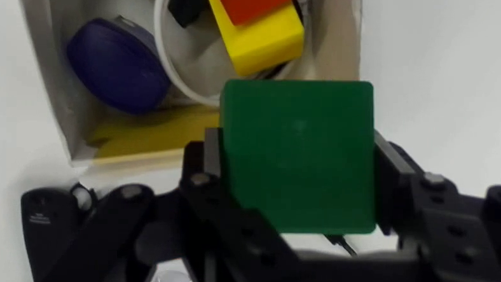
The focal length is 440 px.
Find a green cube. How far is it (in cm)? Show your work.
Position in the image: (299, 158)
Edges: (298, 81), (298, 233)
Size in the image = 233 - 81 = 152 px
True size ≈ 5.1 cm
Distance = focal length * true size / size in the image = 440 * 5.1 / 152 = 14.8 cm
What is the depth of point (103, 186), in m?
0.376
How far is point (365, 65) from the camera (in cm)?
34.5
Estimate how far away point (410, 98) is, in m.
0.351
